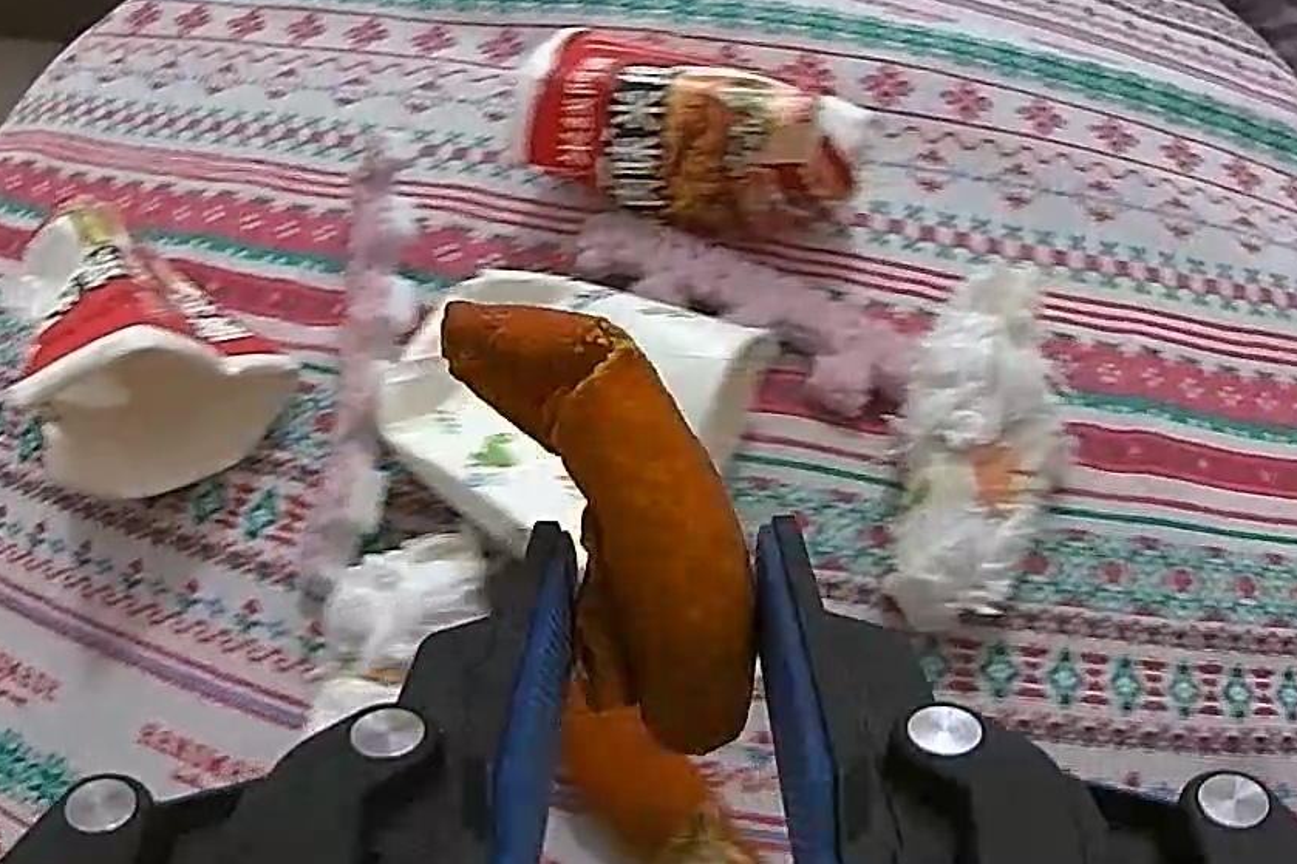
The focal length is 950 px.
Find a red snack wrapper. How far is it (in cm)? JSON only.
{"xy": [714, 150], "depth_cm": 25.3}
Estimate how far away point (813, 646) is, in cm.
8.9
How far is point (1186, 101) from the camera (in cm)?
31.8
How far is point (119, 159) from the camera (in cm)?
31.0
